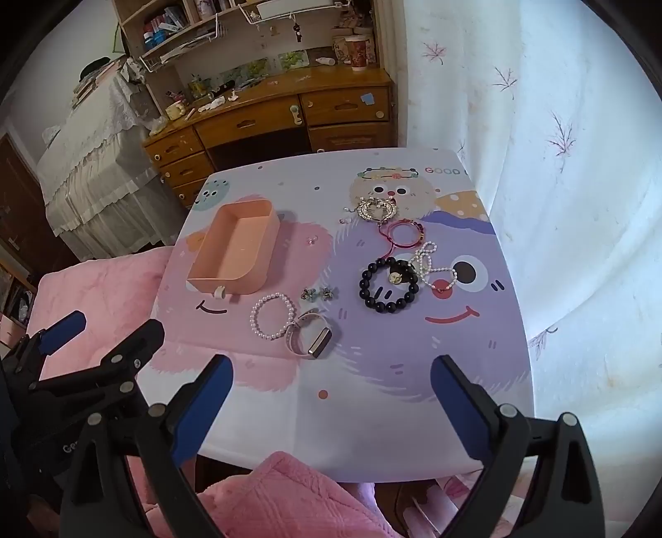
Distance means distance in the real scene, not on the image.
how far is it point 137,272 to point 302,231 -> The real-world distance between point 137,272 and point 302,231 is approximately 62.7 cm.
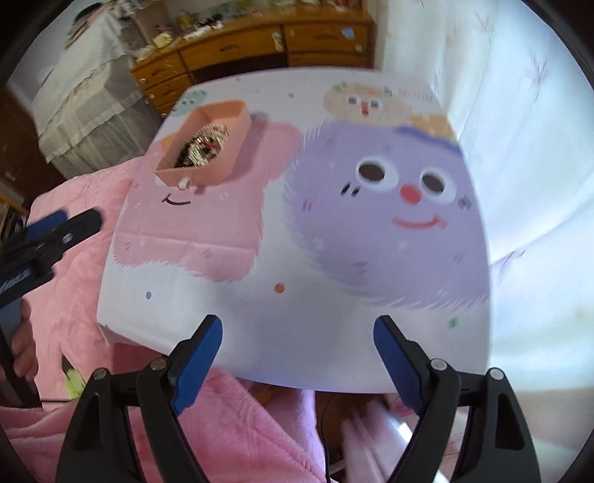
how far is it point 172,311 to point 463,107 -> The real-world distance between point 172,311 and point 463,107 is approximately 60.4 cm.
